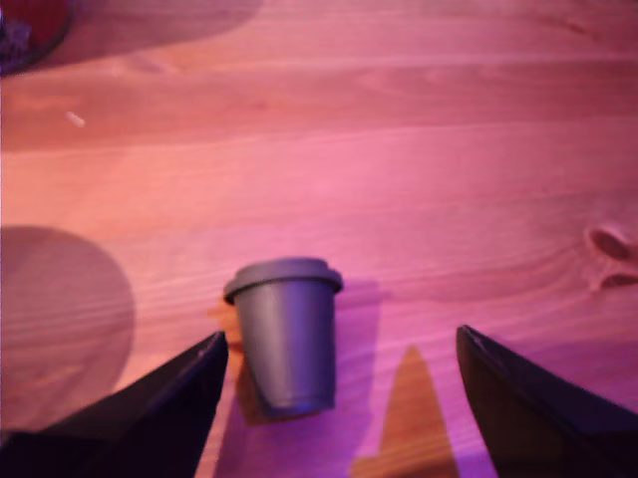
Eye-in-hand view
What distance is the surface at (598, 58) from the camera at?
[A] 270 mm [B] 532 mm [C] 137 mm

A

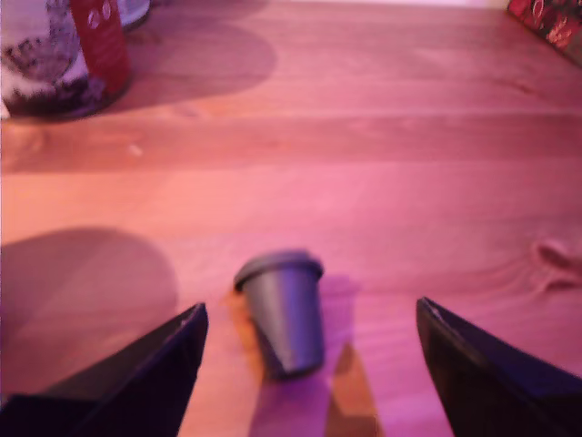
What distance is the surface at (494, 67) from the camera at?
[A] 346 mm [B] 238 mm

A

